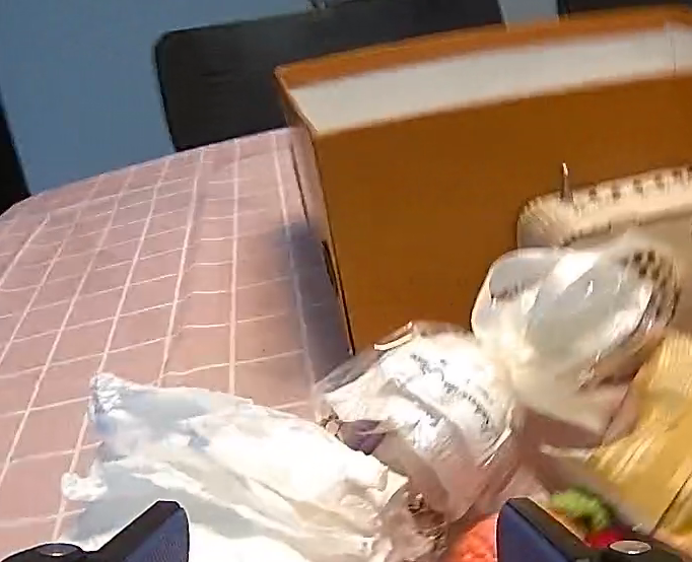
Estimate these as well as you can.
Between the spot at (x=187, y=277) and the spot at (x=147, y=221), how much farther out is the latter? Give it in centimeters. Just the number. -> 12.2
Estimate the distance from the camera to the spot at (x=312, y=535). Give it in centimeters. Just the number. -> 16.9
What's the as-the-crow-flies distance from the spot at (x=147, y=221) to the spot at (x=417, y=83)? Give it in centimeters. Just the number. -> 25.7
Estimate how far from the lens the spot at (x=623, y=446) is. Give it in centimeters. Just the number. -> 21.2
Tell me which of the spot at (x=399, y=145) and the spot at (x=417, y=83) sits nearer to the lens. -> spot at (x=399, y=145)
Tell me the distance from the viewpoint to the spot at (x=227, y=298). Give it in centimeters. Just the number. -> 45.1
